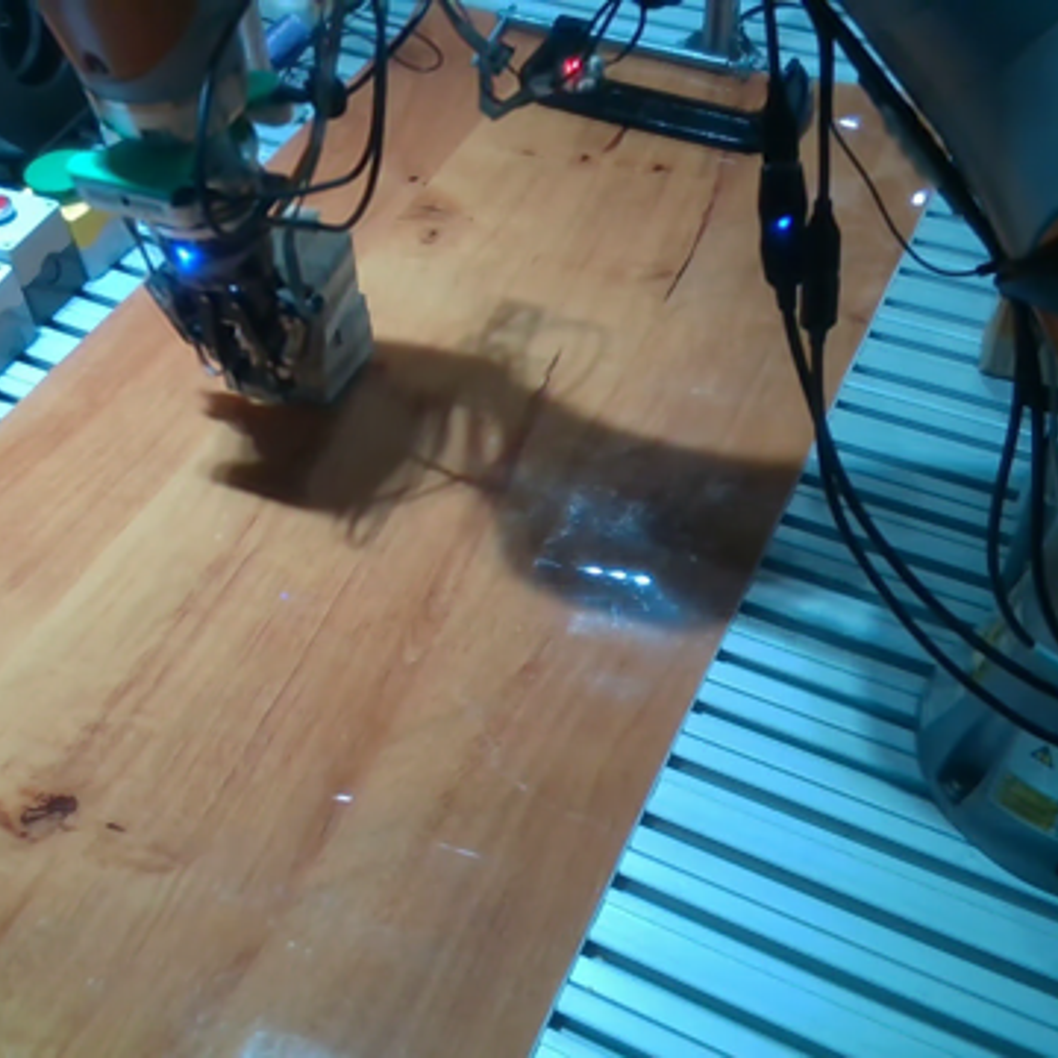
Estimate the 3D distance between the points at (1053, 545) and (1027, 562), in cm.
1.8
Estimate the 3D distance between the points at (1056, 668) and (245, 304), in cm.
59.1
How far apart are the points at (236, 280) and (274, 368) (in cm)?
10.0
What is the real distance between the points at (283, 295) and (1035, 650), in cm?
55.5
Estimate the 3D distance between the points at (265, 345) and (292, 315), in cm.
4.8
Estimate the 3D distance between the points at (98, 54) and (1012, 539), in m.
0.583
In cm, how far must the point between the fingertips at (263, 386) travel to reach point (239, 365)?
2.4
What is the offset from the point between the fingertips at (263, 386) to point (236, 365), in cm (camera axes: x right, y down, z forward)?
-1.9, -1.5, -1.0
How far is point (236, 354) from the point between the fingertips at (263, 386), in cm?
3.3
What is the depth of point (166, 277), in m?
0.997
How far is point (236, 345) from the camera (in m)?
1.039
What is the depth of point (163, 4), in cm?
75.7
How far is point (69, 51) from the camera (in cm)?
79.2
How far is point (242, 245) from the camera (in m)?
0.919
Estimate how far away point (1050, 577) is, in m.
0.695
